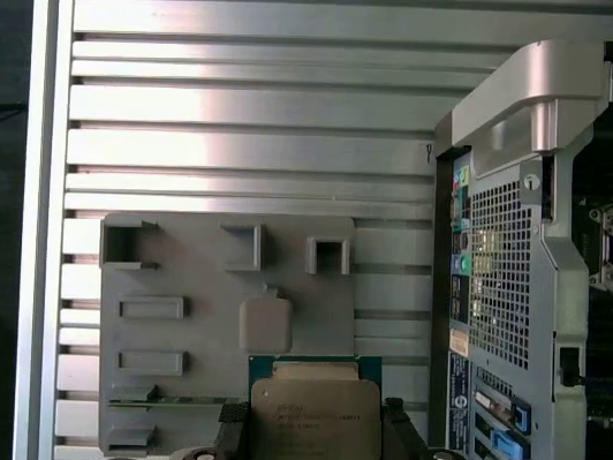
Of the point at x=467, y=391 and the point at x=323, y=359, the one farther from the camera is the point at x=467, y=391.
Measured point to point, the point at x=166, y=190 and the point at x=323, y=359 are 282 mm apart.
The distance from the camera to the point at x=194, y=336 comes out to 387 mm.
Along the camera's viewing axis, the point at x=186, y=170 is 403 mm out.
